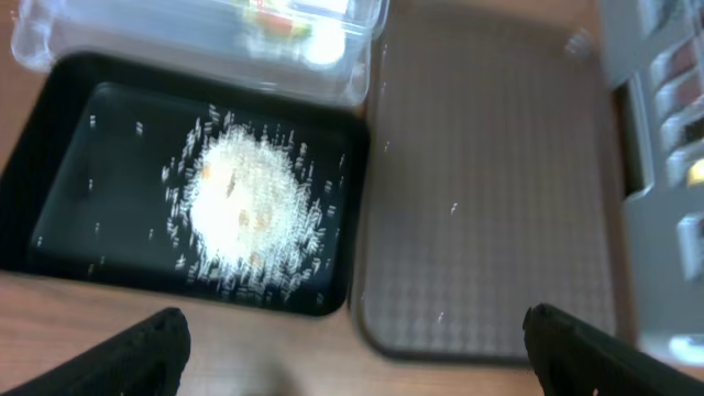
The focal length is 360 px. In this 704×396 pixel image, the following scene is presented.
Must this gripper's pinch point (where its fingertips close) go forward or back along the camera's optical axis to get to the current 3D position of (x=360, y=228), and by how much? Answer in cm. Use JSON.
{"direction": "forward", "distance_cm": 21.8}

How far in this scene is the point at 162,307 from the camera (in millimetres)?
298

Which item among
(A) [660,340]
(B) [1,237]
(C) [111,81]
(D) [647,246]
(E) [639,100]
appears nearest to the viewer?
(B) [1,237]

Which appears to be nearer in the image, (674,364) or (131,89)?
(131,89)

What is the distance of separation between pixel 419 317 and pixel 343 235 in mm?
105

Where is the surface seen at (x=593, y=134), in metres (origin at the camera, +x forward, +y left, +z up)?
(0.429, -0.289, 0.078)

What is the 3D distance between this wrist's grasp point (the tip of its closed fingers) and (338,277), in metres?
0.234

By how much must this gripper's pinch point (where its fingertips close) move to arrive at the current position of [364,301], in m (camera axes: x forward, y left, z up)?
(0.234, -0.010, -0.061)

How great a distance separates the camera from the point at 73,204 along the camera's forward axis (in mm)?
302

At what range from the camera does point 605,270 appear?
0.387 metres

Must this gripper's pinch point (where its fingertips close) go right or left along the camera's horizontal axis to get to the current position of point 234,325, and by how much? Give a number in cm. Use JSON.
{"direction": "left", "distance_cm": 10.2}

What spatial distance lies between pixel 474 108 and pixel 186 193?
317 mm

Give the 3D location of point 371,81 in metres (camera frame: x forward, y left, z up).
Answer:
(0.388, -0.018, 0.127)

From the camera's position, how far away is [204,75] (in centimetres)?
35.3

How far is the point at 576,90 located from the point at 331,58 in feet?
1.026

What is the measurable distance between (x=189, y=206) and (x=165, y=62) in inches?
5.89

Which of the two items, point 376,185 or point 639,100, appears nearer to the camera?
point 376,185

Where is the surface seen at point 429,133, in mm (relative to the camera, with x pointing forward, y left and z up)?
(387, -81, 71)

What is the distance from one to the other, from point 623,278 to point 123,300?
49.3cm

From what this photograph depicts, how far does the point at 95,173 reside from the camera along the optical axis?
31.1cm

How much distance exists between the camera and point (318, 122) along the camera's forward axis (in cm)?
35.2

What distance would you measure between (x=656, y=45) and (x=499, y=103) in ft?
0.614

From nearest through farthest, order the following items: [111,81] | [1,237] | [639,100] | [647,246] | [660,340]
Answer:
[1,237]
[111,81]
[660,340]
[647,246]
[639,100]

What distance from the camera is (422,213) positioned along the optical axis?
1.189 ft

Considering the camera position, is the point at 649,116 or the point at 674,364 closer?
the point at 674,364

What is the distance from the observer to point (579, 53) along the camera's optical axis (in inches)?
18.10

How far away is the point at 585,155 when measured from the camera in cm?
42.0
